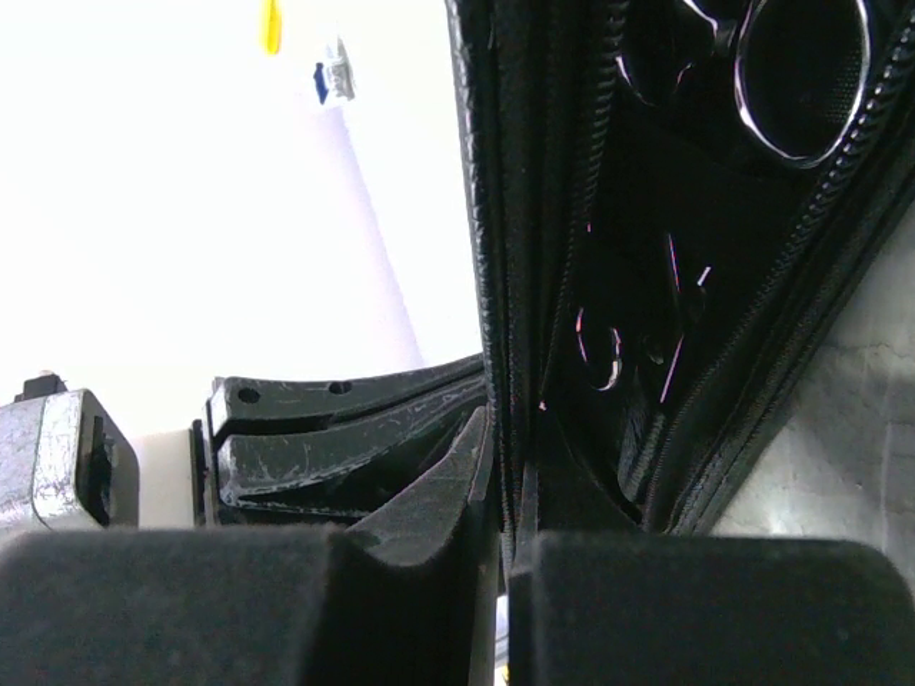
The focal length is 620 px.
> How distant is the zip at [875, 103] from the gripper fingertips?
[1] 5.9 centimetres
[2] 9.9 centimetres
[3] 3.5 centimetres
[2]
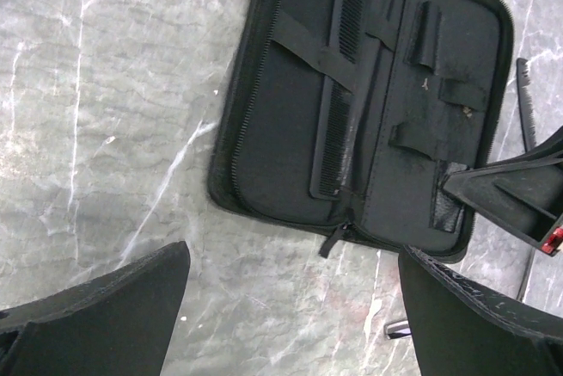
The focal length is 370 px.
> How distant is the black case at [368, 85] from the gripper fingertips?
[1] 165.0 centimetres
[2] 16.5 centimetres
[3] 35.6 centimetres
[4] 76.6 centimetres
[2]
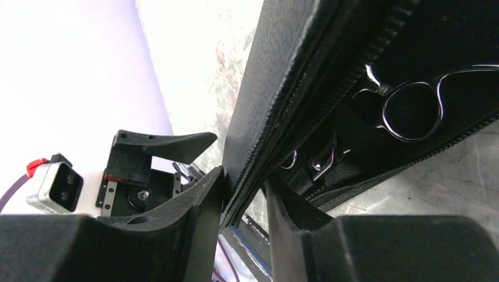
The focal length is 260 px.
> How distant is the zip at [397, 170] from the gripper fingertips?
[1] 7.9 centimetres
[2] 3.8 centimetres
[1]
